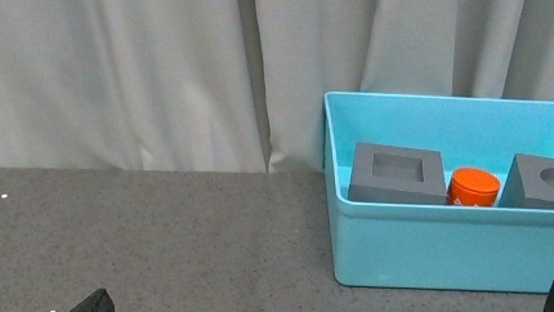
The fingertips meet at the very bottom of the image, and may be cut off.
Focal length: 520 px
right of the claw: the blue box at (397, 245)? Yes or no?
Yes
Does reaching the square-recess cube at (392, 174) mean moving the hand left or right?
Right
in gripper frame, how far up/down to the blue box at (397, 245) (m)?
Down: 0.189 m
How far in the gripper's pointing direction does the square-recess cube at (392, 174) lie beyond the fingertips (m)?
0.382 m
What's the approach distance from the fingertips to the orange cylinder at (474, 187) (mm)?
361 mm
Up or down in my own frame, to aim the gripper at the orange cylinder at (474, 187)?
Down
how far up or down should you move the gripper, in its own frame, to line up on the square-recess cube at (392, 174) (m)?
Down: 0.162 m
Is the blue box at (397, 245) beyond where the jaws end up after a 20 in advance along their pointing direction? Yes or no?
No
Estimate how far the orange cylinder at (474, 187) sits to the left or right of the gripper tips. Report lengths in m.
Right: 0.184 m
